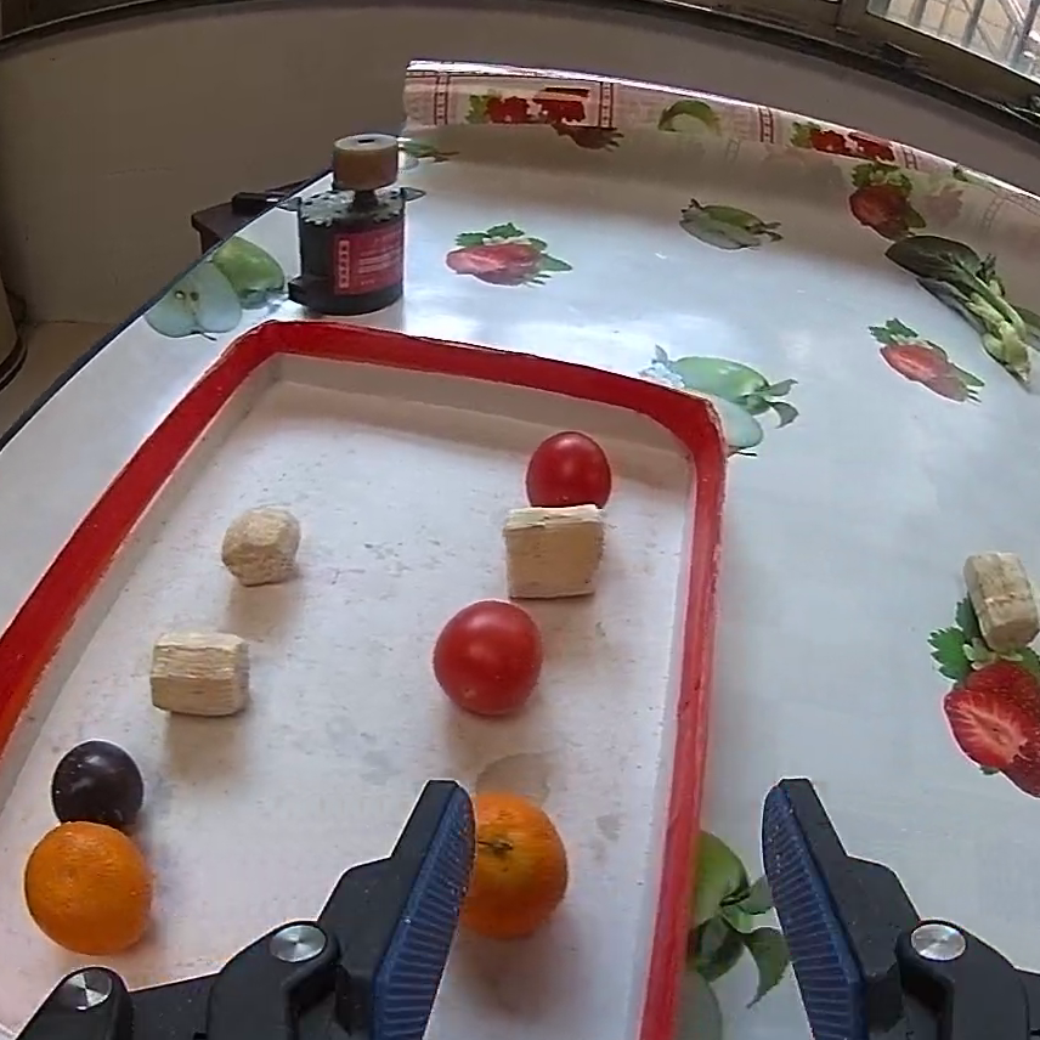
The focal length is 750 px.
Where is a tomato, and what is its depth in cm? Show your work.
Pixel: (570, 468)
Endpoints: (527, 469), (610, 469)
Span in pixels = 610 − 527 = 83 px
True span ≈ 2.9 cm
Depth = focal length × true span ÷ span in pixels = 750 × 2.9 ÷ 83 = 26.2 cm
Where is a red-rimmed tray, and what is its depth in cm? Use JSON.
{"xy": [699, 587], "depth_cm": 24.5}
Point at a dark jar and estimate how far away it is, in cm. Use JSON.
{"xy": [348, 247], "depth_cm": 32.8}
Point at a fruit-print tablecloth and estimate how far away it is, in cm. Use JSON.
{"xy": [874, 490], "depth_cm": 33.0}
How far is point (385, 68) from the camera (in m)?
1.11
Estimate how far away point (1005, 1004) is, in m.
0.06
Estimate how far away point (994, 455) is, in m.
0.38
